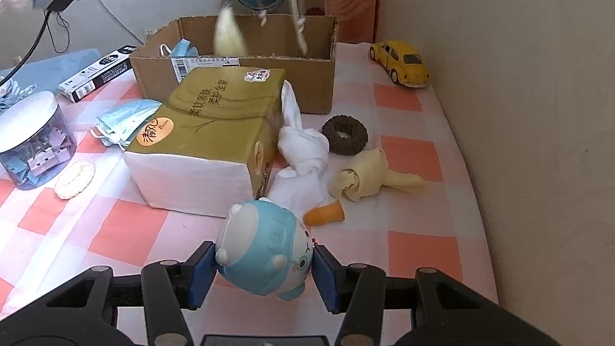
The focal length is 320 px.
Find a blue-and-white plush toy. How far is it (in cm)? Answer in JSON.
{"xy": [265, 251], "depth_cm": 12.3}
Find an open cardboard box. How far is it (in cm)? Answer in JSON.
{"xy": [320, 79], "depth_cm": 29.0}
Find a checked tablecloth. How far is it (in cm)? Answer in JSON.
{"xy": [416, 251], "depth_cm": 19.7}
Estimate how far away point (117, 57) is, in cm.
46.4
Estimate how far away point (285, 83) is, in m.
0.26
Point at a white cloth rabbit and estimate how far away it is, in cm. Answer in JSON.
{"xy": [301, 145], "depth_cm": 23.9}
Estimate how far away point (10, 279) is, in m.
0.19
